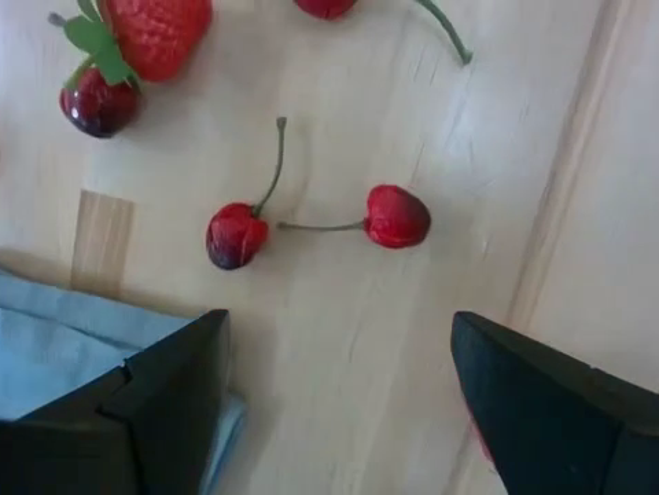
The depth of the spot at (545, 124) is 0.15 meters.
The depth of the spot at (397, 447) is 0.17 meters.
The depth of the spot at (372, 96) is 0.15 meters.
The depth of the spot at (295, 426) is 0.17 meters.
